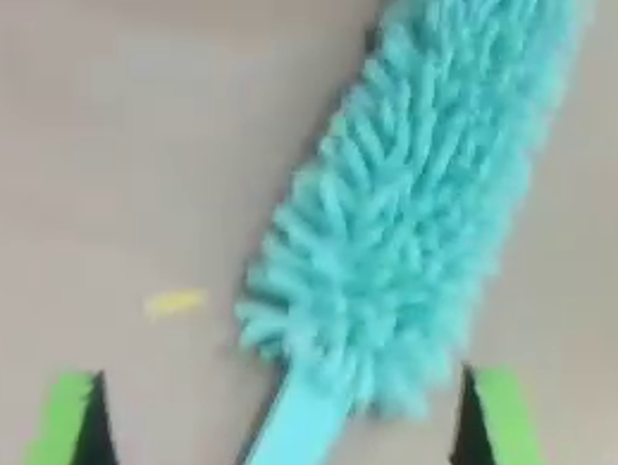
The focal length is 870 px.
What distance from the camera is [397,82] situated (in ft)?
1.441

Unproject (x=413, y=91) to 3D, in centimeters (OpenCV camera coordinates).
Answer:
(5.4, -7.2, 43.9)

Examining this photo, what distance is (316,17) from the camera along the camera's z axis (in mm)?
457

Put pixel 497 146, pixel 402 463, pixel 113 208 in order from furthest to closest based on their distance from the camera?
pixel 497 146, pixel 402 463, pixel 113 208

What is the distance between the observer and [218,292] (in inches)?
15.72

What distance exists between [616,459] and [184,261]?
276 millimetres

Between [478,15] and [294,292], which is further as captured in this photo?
[478,15]

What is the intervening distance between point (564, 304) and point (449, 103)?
13.7 cm

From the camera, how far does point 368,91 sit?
1.440 feet

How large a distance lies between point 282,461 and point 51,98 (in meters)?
0.198

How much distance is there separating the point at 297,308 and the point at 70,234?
109 mm

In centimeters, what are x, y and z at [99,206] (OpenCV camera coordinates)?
(-9.5, -1.1, 38.4)

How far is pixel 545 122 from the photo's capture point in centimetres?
50.8

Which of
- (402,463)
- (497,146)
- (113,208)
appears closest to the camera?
(113,208)

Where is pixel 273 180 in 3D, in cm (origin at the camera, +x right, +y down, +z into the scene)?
(-1.7, -2.6, 42.5)

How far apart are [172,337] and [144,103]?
11.2 cm

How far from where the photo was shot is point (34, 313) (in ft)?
1.184

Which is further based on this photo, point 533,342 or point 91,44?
point 533,342

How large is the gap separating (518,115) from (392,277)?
124 millimetres

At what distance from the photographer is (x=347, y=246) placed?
16.14 inches

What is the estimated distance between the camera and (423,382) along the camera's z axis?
0.422 metres

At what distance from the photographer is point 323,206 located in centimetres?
41.2

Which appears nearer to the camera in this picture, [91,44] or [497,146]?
[91,44]
